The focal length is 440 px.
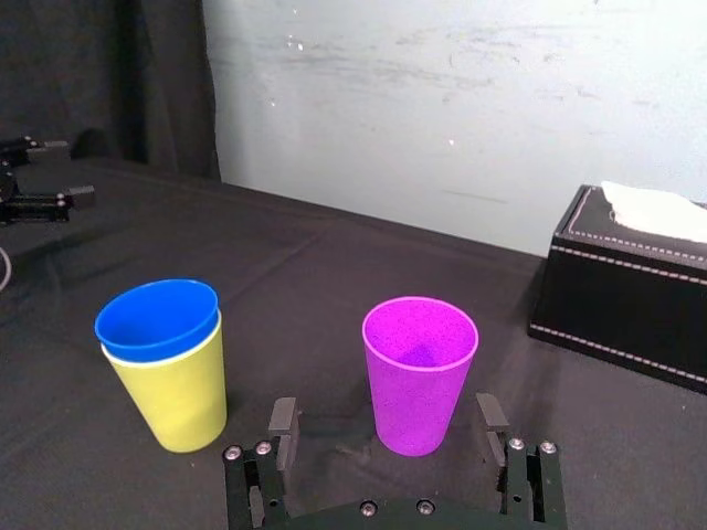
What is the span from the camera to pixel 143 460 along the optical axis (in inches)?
10.35

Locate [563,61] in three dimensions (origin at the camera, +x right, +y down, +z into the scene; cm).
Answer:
(29.0, -29.7, 60.6)

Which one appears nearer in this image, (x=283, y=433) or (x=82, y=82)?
(x=283, y=433)

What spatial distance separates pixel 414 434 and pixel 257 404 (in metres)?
0.115

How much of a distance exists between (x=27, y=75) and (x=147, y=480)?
766mm

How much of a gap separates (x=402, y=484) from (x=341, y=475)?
3.6cm

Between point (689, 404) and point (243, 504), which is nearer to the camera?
point (243, 504)

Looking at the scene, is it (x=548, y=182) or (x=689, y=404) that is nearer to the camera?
(x=689, y=404)

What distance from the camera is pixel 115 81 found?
794 millimetres

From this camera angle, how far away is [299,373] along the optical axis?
0.327 meters

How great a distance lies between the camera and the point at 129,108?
0.842 meters

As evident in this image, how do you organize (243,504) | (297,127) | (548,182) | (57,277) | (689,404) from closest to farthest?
(243,504) < (689,404) < (57,277) < (548,182) < (297,127)

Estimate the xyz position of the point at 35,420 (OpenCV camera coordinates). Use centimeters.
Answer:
(-21.7, 10.0, 29.0)

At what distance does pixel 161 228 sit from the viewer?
0.550 metres

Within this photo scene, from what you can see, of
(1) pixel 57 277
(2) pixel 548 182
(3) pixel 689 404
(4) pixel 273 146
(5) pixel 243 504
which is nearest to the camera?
(5) pixel 243 504

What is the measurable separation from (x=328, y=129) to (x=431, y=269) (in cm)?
51.4

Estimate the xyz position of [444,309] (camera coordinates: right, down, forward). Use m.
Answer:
(0.052, 0.023, 0.263)

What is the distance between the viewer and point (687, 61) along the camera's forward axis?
53.7 cm

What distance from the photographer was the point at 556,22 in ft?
1.940

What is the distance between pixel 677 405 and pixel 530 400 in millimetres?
100

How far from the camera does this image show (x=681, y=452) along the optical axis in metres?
0.267

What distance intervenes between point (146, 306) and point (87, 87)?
2.322 ft

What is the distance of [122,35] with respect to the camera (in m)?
0.781
